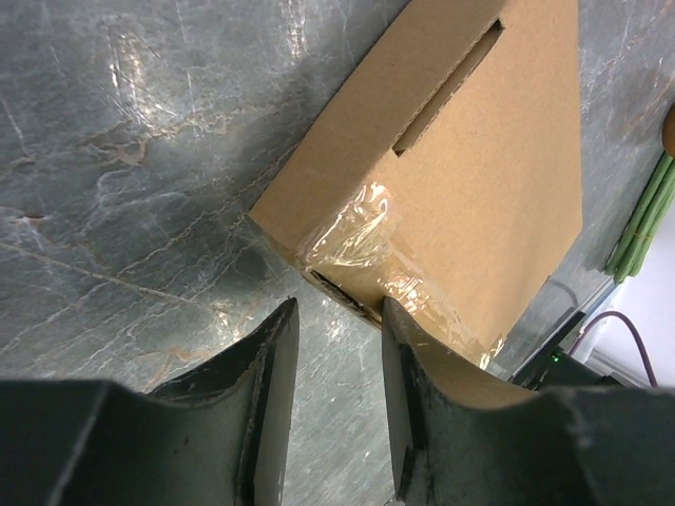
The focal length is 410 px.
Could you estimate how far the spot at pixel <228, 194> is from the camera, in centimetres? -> 12.4 cm
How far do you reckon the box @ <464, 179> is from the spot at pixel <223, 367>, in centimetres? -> 10.1 cm
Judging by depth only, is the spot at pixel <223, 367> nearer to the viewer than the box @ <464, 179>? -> yes
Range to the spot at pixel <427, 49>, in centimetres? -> 12.0 cm
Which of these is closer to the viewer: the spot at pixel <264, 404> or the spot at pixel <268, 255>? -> the spot at pixel <264, 404>
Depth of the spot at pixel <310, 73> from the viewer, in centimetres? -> 12.3 cm
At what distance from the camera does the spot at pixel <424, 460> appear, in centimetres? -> 7.2 cm
